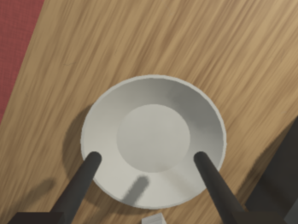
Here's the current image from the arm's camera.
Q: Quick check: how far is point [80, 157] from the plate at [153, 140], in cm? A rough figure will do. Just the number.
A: 9
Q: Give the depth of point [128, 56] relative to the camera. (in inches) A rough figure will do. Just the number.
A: 7
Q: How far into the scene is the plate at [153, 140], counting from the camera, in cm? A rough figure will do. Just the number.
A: 21
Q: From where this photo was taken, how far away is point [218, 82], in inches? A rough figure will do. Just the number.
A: 8
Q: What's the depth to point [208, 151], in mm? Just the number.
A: 201
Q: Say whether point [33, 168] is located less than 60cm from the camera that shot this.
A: yes
